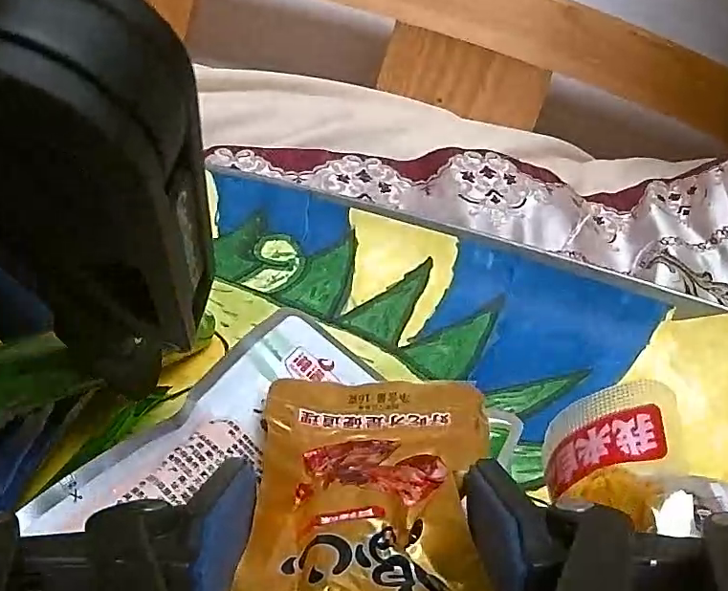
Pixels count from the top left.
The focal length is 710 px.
distance camera the spot at pixel (x=708, y=143)
Measure in cm.

50.1

distance camera the spot at pixel (x=435, y=353)
Measure in cm.

28.5

distance camera the spot at pixel (x=380, y=340)
Measure in cm.

29.0

distance camera the spot at pixel (x=375, y=10)
Measure in cm.

47.2

